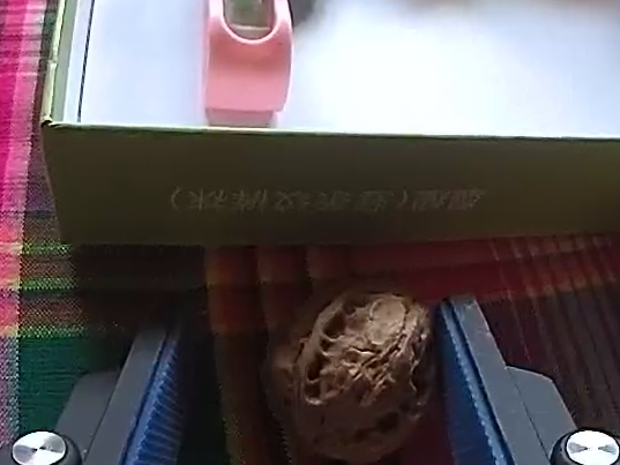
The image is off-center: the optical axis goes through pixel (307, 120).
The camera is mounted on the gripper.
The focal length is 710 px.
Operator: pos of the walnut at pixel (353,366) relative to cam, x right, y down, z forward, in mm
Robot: (7, 36, 106)
